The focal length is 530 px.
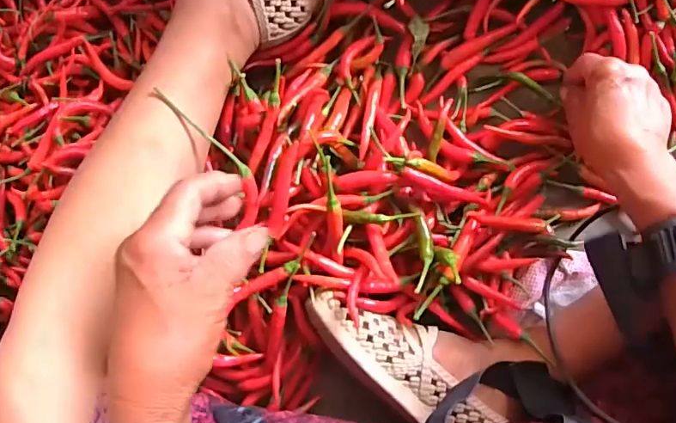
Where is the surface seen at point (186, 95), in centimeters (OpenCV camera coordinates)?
(-12.2, -8.8, 39.6)

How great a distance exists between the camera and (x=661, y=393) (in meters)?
0.338

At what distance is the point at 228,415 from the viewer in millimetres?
315

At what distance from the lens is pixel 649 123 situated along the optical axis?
339 millimetres

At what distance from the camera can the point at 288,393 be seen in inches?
19.65

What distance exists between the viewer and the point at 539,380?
0.407 meters

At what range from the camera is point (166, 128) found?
0.390 meters

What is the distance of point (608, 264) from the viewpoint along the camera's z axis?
0.345m

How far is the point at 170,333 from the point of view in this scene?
0.249 meters

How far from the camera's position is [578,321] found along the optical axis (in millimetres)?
419
